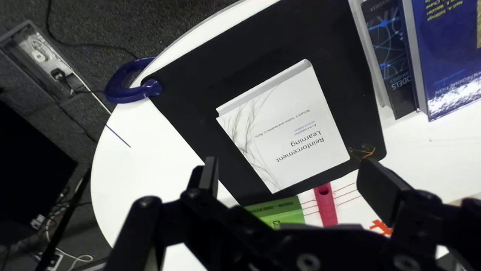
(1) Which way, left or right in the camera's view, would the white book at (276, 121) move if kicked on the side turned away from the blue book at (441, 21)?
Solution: right
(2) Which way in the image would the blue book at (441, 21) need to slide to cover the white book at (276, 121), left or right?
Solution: left
